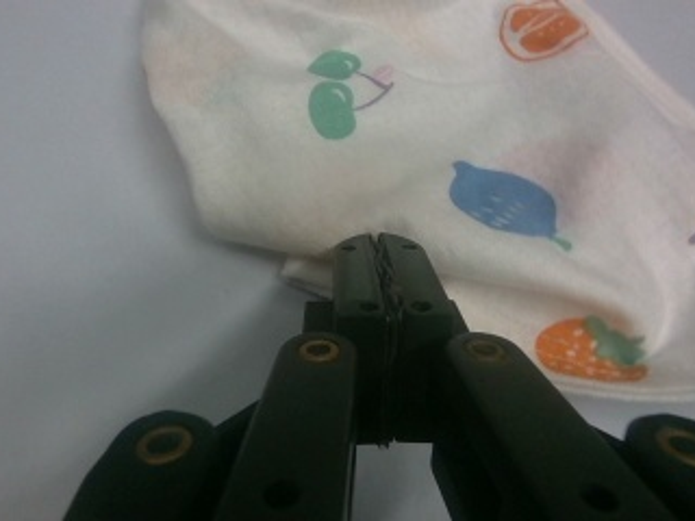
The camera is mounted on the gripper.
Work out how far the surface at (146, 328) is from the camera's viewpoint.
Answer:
Roughly 10.3 cm.
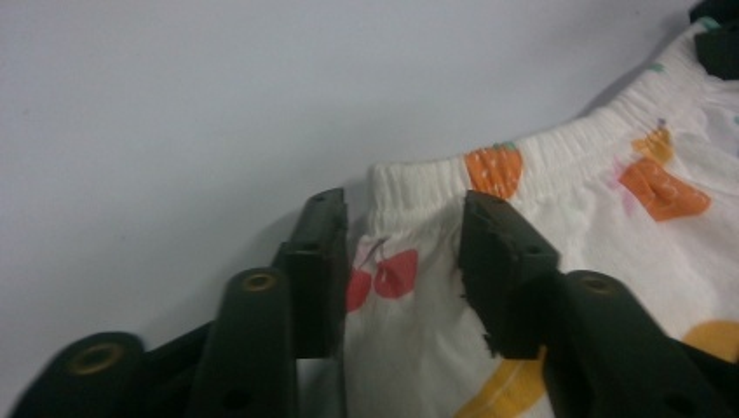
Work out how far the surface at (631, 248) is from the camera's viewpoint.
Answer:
Roughly 9.7 cm.
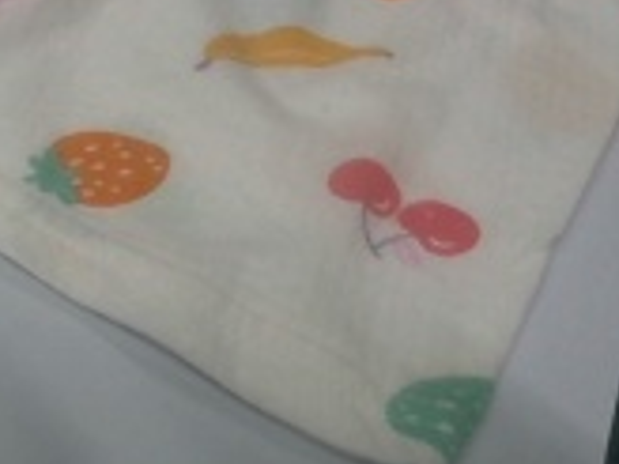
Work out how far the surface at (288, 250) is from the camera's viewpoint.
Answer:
Roughly 16.8 cm.
